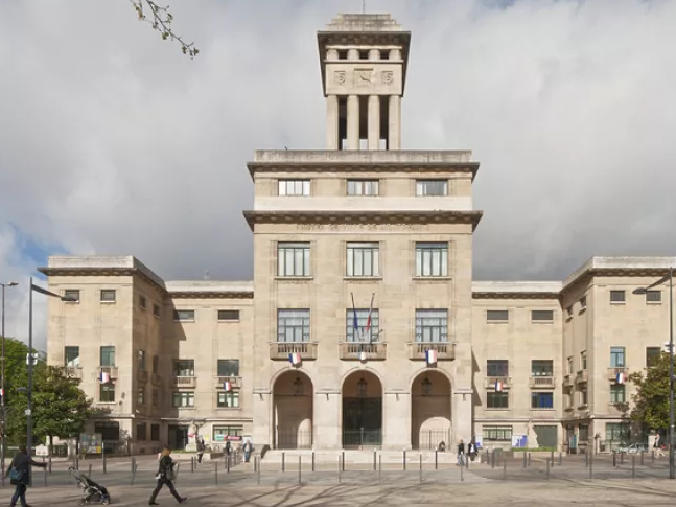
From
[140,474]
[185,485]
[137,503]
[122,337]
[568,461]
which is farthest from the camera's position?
[122,337]

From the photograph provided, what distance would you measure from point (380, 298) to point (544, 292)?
25666mm

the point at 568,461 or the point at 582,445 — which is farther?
the point at 582,445

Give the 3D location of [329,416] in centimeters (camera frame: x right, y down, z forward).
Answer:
(-56, 1105, 5458)

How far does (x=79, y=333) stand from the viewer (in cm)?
6693

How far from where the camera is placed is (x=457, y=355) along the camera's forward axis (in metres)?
55.0

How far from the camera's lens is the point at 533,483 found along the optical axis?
33282 millimetres

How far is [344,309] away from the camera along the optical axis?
184 feet

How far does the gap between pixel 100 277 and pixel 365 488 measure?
42028mm

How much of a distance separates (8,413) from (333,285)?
34099 millimetres

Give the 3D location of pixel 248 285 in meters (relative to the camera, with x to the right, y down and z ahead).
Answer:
(-8.58, 3.09, 77.11)

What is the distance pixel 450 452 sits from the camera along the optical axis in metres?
53.2

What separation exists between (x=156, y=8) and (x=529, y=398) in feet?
228

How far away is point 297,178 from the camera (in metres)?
57.6

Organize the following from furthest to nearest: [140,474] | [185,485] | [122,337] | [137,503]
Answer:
[122,337] → [140,474] → [185,485] → [137,503]

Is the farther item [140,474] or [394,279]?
[394,279]

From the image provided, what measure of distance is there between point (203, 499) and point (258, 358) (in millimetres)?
27931

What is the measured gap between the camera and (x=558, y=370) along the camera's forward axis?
245 feet

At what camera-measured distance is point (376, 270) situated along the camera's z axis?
56543 mm

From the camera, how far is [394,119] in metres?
61.7

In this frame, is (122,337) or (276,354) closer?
(276,354)

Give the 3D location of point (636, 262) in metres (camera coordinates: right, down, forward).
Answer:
(24.77, 0.78, 65.93)

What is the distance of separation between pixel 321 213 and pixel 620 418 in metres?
29.3
